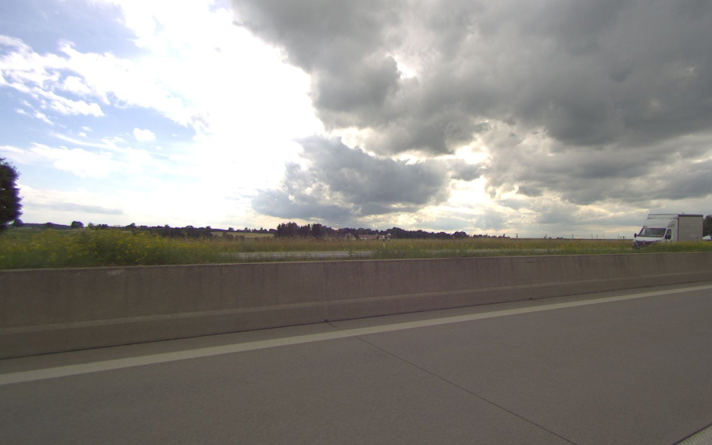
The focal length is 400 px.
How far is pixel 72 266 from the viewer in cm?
475

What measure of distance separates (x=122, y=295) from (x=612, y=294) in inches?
387

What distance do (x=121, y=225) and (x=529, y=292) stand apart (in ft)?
26.3

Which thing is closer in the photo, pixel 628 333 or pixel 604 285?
pixel 628 333

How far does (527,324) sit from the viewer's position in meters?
6.20

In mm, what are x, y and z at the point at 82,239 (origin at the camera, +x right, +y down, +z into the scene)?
(-3856, 227, 5620)

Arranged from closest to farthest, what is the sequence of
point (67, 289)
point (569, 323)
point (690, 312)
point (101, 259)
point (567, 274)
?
1. point (67, 289)
2. point (101, 259)
3. point (569, 323)
4. point (690, 312)
5. point (567, 274)

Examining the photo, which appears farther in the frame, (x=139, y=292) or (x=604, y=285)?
(x=604, y=285)

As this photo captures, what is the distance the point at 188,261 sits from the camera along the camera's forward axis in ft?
18.8

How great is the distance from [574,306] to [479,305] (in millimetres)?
1917

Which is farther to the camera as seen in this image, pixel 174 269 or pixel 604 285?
pixel 604 285

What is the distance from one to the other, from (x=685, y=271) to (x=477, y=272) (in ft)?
30.9

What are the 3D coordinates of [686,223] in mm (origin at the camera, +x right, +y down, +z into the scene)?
(27520, 54, 33558)

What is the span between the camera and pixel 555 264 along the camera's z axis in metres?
9.62

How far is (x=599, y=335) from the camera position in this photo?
5646mm

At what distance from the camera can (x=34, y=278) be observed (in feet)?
14.9

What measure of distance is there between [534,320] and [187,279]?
5.37 meters

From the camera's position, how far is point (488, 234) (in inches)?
1649

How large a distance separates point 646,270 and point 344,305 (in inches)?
401

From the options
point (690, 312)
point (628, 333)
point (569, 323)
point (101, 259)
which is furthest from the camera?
point (690, 312)

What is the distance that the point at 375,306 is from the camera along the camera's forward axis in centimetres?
675

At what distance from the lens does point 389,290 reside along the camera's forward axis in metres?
7.03

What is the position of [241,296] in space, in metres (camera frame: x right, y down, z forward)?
(-1.64, 1.01, 5.70)
